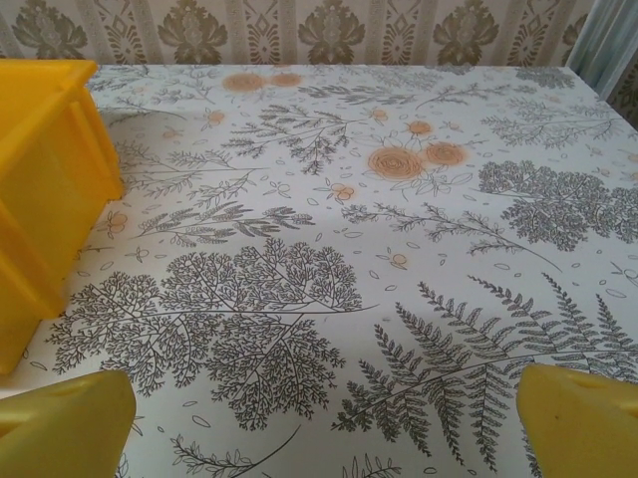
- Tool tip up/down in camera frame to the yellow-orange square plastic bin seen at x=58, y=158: up
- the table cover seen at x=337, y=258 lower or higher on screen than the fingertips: higher
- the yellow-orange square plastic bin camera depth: 193 mm
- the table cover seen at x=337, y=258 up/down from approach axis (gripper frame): down: 34 mm
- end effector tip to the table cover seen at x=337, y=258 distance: 135 mm
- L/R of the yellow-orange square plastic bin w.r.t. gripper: left
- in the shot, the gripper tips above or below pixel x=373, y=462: above
